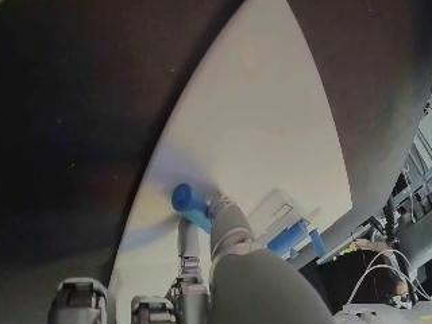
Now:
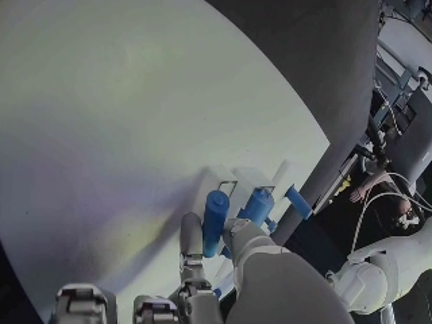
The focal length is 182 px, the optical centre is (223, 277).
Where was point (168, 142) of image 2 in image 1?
[271, 162]
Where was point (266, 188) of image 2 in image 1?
[304, 221]
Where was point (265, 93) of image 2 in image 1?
[327, 158]
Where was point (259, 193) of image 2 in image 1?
[300, 223]
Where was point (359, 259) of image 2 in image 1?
[352, 312]
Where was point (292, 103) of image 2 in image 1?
[339, 169]
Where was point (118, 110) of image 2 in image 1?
[263, 129]
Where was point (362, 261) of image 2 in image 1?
[354, 314]
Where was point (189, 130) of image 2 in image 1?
[283, 161]
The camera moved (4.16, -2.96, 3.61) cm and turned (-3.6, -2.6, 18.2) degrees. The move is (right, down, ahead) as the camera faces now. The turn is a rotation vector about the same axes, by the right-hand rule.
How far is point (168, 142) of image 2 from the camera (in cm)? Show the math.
Match in image 1: (271, 162)
Lens distortion: too large to triangulate
Depth ≈ 7.5 cm
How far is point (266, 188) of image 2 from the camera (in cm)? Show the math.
Match in image 1: (304, 221)
Lens distortion: too large to triangulate
Depth ≈ 14.3 cm
